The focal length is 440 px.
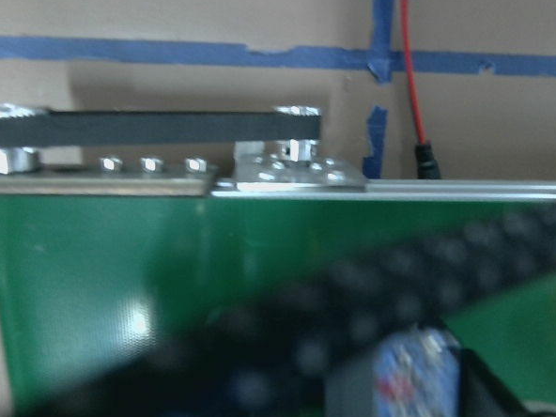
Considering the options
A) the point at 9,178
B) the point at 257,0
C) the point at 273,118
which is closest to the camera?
the point at 9,178

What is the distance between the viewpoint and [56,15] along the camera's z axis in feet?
0.632

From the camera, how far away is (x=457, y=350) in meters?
0.145

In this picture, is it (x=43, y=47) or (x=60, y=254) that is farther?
(x=43, y=47)

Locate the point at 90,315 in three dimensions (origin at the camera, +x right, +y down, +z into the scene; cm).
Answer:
(-6.7, 3.8, 15.8)

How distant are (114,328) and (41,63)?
0.409 ft

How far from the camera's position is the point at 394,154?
0.713 ft

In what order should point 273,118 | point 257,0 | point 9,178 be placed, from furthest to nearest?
point 257,0
point 273,118
point 9,178

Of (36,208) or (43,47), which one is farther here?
(43,47)

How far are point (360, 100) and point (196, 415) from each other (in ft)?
0.505

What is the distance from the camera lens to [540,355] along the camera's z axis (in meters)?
0.171

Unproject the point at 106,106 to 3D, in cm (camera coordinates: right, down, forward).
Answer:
(-8.0, -4.7, 20.4)

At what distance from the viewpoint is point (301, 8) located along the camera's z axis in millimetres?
197

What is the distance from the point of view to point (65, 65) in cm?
19.8

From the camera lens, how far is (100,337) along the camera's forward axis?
0.526 ft

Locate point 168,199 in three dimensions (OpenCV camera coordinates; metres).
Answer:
(-0.037, -0.003, 0.147)

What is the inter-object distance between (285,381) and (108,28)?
0.549 ft

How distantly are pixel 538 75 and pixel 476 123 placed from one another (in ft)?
0.122

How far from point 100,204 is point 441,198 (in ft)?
0.382

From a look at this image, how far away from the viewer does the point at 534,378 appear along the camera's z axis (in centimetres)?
17.4

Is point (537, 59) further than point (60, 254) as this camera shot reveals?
Yes

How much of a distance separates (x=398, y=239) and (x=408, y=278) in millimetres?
14

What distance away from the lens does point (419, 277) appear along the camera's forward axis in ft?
0.501
